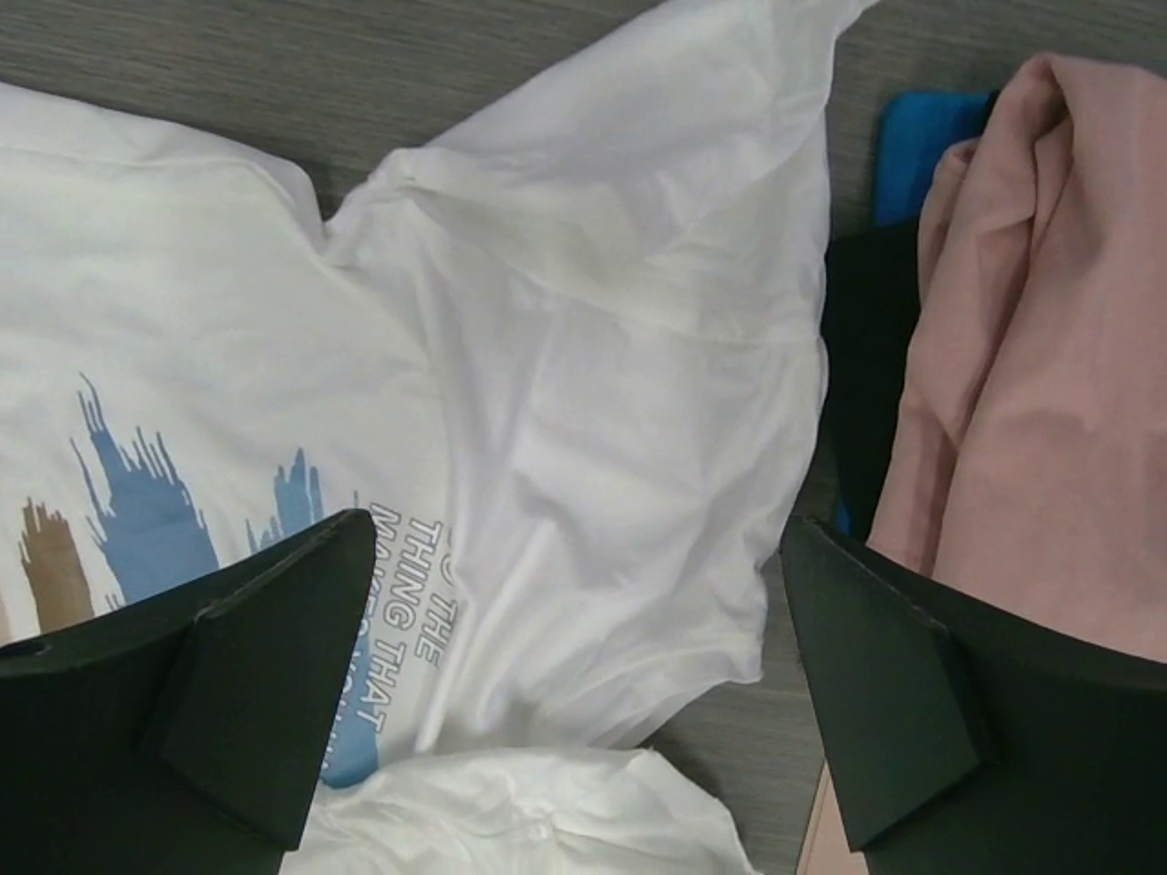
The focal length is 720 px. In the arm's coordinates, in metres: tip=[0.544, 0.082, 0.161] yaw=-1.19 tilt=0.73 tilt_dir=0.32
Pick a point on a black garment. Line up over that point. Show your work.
Black garment: at (872, 281)
Where the gripper would land: (561, 433)
Offset right in the image ~ 0.109 m
Offset up in the image ~ 0.058 m
Image right, in the arm's axes = (cos(yaw), sin(yaw)) = (cos(-1.19), sin(-1.19)) = (0.372, -0.928)
Image up, in the arm's axes = (-sin(yaw), cos(yaw)) = (0.928, 0.372)
Move = offset right * image right + offset up * image up = 0.109 * (0.372, -0.928) + 0.058 * (0.928, 0.372) = (0.094, -0.080) m
Goal = tip + move = (0.544, 0.082) + (0.094, -0.080) = (0.638, 0.002) m
Length of the move = sqrt(0.094**2 + (-0.080)**2) = 0.123 m
Lined up before the move (within 0.02 m)? 0.123 >= 0.02, so no
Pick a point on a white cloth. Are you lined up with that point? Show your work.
White cloth: at (507, 812)
Where the gripper would land: (561, 433)
Offset right in the image ~ -0.022 m
Offset up in the image ~ -0.156 m
Image right, in the arm's axes = (cos(yaw), sin(yaw)) = (cos(-1.19), sin(-1.19)) = (0.372, -0.928)
Image up, in the arm's axes = (-sin(yaw), cos(yaw)) = (0.928, 0.372)
Move = offset right * image right + offset up * image up = -0.022 * (0.372, -0.928) + (-0.156) * (0.928, 0.372) = (-0.153, -0.038) m
Goal = tip + move = (0.544, 0.082) + (-0.153, -0.038) = (0.391, 0.044) m
Length of the move = sqrt((-0.153)**2 + (-0.038)**2) = 0.158 m
Lined up (within 0.02 m)? 0.158 >= 0.02, so no
